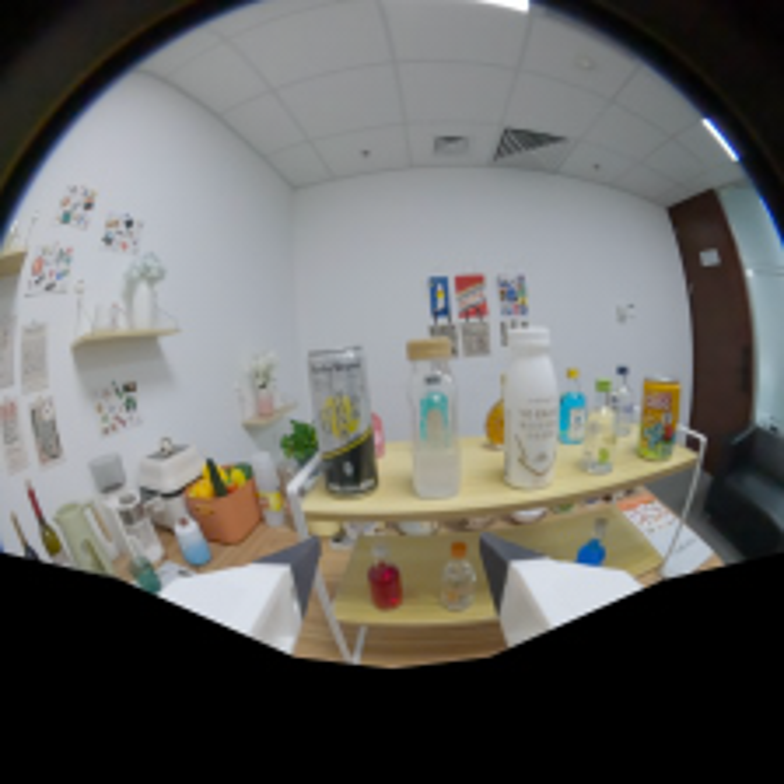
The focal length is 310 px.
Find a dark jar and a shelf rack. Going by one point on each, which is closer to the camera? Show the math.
Dark jar: pixel (344, 421), depth ≈ 27.1 cm
Shelf rack: pixel (526, 498), depth ≈ 24.5 cm
Compare the depths: 24.5 < 27.1
Closer to the camera: shelf rack
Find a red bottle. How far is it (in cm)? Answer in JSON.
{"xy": [386, 582], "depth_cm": 30.1}
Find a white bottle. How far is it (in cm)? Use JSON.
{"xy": [530, 411], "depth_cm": 24.8}
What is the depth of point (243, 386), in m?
1.411
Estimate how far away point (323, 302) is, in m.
2.084
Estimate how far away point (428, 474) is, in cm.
26.6
